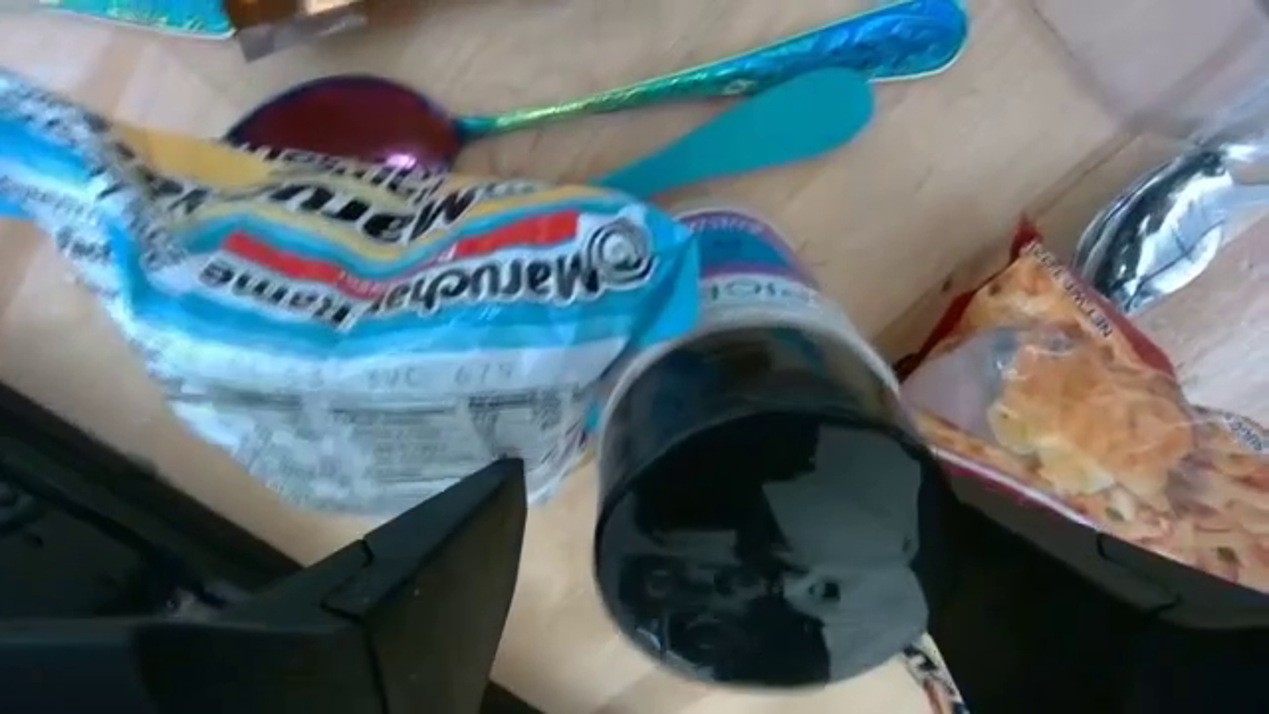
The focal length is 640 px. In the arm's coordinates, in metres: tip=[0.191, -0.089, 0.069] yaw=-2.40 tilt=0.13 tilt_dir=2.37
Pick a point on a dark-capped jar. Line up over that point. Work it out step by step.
Dark-capped jar: at (764, 504)
Spot straight below the gripper: (698, 475)
Error right in the image ≈ 0.005 m
Error up in the image ≈ 0.017 m (measured in the arm's xy plane; from this camera angle, the point appears below the landing spot)
Image right, in the arm's axes = (cos(yaw), sin(yaw)) = (cos(-2.40), sin(-2.40)) = (-0.737, -0.675)
Image up, in the arm's axes = (-sin(yaw), cos(yaw)) = (0.675, -0.737)
Move = error right × image right + error up × image up = 0.005 × (-0.737, -0.675) + 0.017 × (0.675, -0.737) = (0.008, -0.016) m
Target = tip + move = (0.191, -0.089) + (0.008, -0.016) = (0.199, -0.105) m
Distance to move = √(0.008² + (-0.016)²) = 0.018 m
Already lined up (within 0.02 m)? 0.018 < 0.02, so yes
